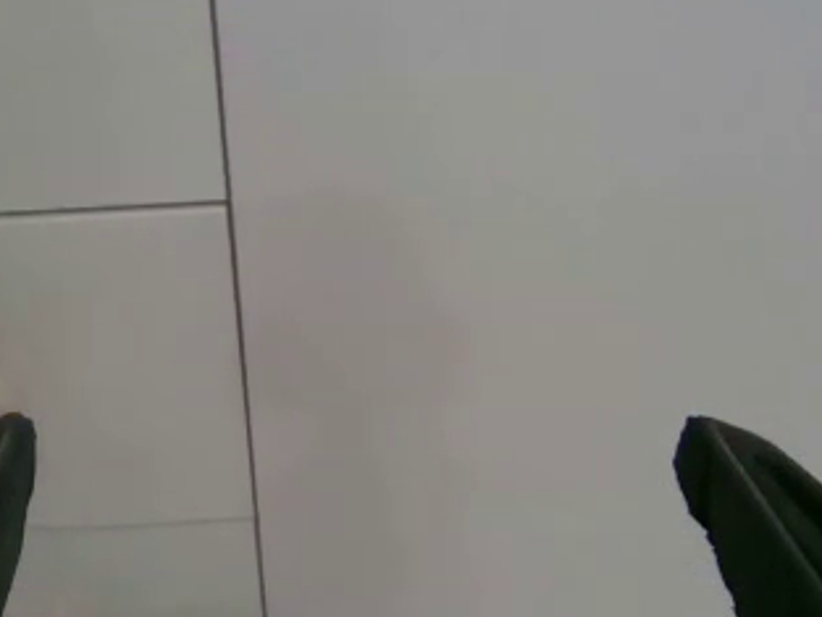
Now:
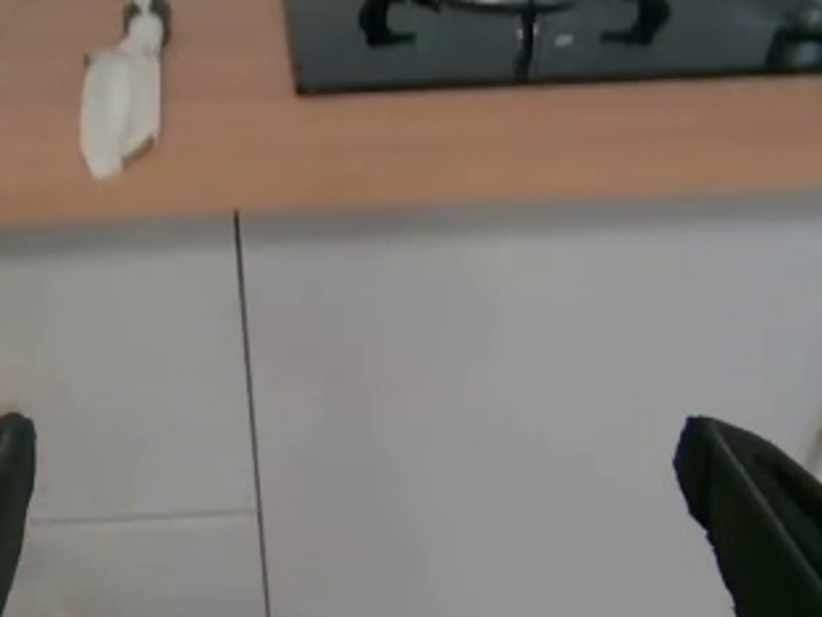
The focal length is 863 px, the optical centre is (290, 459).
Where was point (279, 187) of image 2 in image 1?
out of view
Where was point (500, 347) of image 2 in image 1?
out of view
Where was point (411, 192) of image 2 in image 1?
out of view
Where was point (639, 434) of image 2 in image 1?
[743, 39]
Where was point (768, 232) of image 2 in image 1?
out of view
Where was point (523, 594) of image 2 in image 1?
[570, 345]
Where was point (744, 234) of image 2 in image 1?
out of view
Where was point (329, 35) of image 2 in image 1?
out of view
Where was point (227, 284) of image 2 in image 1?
out of view
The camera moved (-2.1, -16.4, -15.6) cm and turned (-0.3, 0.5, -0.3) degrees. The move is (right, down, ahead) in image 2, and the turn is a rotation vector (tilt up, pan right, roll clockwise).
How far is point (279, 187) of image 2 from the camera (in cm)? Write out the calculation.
In image 1: out of view, so can't triangulate
Depth by eye ≈ 38.9 cm
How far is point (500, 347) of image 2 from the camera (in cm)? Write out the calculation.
In image 1: out of view, so can't triangulate
Depth by eye ≈ 46.8 cm
